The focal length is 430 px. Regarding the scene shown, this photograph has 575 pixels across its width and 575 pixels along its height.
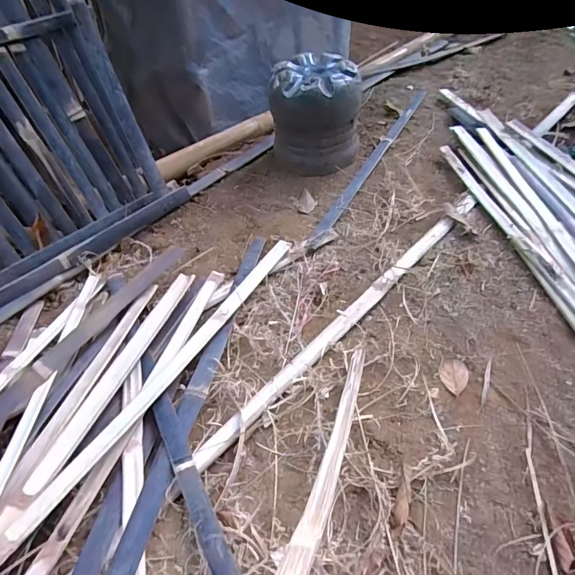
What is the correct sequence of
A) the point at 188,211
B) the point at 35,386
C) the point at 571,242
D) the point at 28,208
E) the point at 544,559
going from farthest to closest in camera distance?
the point at 188,211 → the point at 28,208 → the point at 571,242 → the point at 35,386 → the point at 544,559

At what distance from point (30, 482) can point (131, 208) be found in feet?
2.288

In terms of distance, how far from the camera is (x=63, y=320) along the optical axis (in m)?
0.894

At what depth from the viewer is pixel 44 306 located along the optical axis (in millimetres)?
991

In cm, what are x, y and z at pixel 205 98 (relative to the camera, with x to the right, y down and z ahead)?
(-25.3, -58.5, 134.2)

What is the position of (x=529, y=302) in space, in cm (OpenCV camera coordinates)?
(47.4, 2.9, 85.0)

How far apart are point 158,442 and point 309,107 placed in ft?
2.715

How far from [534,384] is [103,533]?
69.6cm

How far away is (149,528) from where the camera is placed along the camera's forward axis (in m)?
0.600

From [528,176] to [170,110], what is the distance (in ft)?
3.659

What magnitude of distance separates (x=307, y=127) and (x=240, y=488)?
0.853m

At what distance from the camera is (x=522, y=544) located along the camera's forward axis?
56.9 centimetres

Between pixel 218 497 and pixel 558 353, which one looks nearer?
pixel 218 497

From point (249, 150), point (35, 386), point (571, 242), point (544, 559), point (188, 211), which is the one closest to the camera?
point (544, 559)

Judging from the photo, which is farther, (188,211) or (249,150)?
(249,150)

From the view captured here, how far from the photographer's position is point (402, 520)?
0.577 meters

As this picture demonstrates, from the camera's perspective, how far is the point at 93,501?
25.48 inches

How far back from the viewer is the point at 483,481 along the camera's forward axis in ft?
2.065

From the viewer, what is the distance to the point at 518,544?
1.871ft

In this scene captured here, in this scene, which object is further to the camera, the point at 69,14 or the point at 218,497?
the point at 69,14

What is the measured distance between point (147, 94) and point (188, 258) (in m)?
0.764

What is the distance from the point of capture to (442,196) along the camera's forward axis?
1.112m

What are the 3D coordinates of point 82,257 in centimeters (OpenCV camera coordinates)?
(-48.4, -7.0, 102.4)
